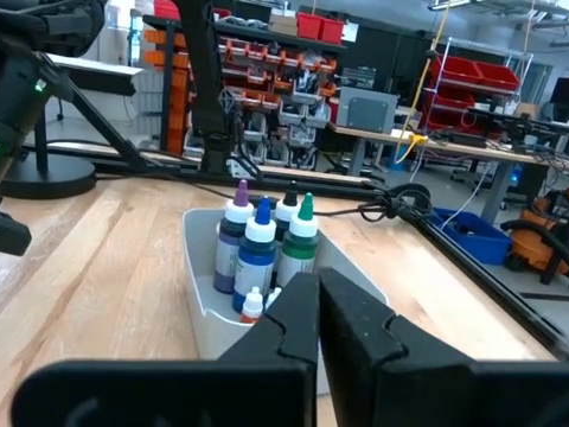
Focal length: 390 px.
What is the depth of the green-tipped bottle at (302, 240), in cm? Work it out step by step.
Real span ≈ 3.1 cm
Endpoints: (285, 237), (316, 244)
Span in the image = √((316 - 285)² + (244 - 237)²) = 32 px
Depth = focal length · real span / span in the image = 390 · 3.1 / 32 = 37.8 cm
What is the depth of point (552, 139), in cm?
326.7
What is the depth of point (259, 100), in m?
2.168
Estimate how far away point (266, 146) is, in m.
2.275
